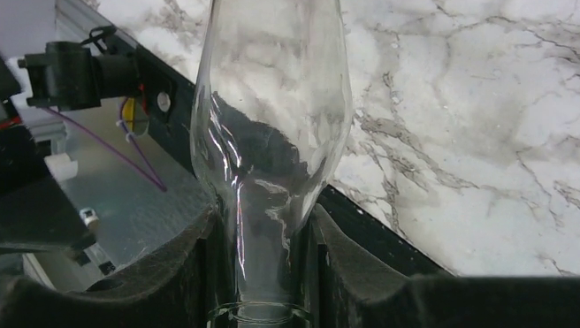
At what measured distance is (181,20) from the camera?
0.489 m

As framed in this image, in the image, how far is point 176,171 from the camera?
0.572 meters

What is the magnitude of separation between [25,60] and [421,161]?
0.466 meters

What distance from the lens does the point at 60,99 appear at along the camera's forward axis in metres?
0.473

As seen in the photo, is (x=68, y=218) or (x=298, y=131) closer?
(x=298, y=131)

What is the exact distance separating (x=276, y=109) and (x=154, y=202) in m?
0.561

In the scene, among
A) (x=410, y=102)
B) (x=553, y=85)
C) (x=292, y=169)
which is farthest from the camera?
(x=410, y=102)

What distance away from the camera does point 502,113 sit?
0.283m

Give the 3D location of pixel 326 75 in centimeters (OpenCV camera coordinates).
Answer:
(1.4, -3.3, 14.2)

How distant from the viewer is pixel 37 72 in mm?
460

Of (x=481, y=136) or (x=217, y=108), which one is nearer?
(x=217, y=108)

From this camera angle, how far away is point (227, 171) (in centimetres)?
12.8

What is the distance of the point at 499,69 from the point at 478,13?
43 millimetres

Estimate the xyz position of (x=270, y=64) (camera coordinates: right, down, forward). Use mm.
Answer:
(-7, -35, 135)

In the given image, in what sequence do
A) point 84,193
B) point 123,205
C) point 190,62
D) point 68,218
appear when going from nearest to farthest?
1. point 68,218
2. point 190,62
3. point 123,205
4. point 84,193

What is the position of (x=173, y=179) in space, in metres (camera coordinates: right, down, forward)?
(-0.178, 0.024, 0.583)

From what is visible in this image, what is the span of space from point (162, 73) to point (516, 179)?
1.480 feet

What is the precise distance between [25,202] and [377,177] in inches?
10.89

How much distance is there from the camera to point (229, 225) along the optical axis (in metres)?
0.115

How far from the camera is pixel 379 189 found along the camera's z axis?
0.364 metres

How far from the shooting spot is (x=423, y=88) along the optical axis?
315 millimetres

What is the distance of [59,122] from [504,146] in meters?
0.822

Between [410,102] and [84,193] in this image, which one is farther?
[84,193]
